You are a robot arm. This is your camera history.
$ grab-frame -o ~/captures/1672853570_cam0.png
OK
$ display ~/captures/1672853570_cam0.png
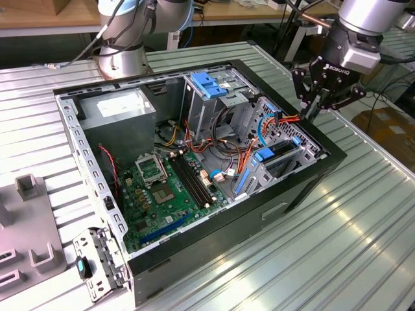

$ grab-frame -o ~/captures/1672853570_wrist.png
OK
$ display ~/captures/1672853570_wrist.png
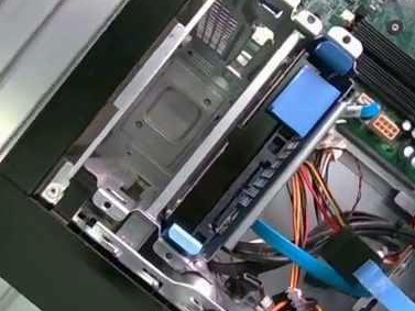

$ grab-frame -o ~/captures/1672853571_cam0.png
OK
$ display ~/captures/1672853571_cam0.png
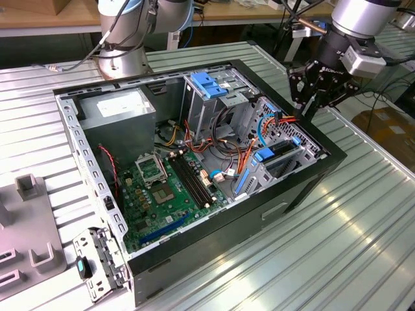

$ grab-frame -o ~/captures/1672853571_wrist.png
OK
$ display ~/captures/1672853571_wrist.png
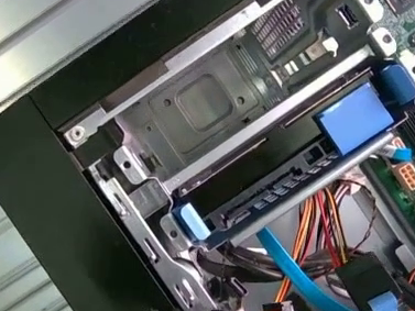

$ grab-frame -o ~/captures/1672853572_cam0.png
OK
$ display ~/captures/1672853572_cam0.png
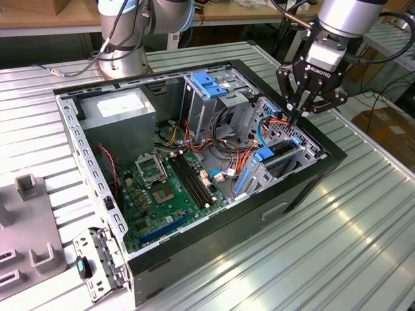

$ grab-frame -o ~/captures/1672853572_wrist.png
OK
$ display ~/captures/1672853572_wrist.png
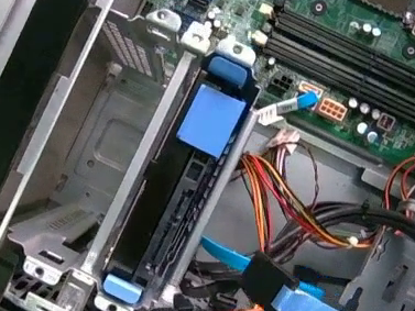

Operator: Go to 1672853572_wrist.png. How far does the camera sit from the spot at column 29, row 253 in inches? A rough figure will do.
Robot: 7
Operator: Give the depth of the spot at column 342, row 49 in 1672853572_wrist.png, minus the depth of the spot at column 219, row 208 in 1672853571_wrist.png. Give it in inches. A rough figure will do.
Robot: 5
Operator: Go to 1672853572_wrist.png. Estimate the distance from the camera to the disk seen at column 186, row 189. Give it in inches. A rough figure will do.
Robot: 8
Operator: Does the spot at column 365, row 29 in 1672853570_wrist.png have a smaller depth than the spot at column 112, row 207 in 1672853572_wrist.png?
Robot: no
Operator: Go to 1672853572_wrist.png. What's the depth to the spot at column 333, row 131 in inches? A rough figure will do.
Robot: 13
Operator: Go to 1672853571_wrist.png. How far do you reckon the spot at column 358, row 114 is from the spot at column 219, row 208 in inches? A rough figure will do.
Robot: 3
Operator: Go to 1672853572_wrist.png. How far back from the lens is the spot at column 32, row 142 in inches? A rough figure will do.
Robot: 7
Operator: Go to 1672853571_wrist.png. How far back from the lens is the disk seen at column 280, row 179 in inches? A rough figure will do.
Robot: 8
